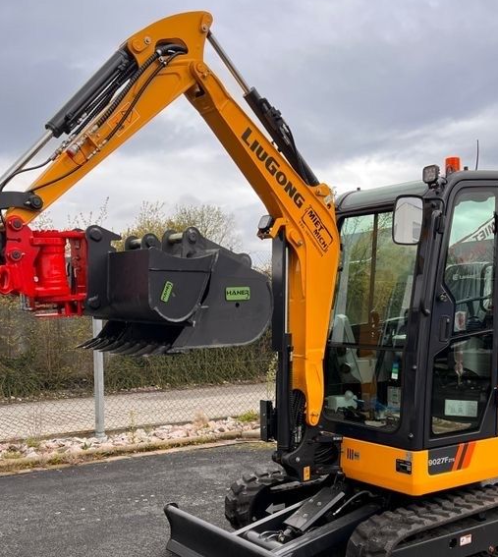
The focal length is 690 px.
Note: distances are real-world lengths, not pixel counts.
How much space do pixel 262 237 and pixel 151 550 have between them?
240 centimetres

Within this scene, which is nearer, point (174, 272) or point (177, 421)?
point (174, 272)

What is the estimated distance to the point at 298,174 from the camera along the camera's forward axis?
441cm

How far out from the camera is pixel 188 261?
3687 millimetres

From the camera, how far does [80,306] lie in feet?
12.2

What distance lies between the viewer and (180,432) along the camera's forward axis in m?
8.76

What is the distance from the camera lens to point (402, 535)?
396cm

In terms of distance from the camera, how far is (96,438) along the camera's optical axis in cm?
844

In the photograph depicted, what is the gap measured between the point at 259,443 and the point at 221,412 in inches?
69.4

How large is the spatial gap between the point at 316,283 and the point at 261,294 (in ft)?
1.98

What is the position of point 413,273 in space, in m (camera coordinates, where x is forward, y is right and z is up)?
(4.44, 1.07, 0.03)

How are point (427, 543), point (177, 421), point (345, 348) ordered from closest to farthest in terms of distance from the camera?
point (427, 543) → point (345, 348) → point (177, 421)

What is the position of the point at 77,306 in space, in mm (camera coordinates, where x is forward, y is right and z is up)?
(3715, -919, -154)

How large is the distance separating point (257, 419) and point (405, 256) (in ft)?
18.2

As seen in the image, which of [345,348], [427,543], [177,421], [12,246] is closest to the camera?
[12,246]

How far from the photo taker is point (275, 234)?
4.34 meters

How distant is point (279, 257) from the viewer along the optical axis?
14.6ft

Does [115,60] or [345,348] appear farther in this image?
[345,348]

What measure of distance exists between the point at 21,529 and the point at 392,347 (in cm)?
324

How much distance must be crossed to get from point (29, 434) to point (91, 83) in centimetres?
592

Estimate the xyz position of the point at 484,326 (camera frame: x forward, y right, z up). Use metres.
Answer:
(4.62, 1.61, -0.33)

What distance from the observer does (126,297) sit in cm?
364

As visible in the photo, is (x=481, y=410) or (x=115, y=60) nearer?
(x=115, y=60)
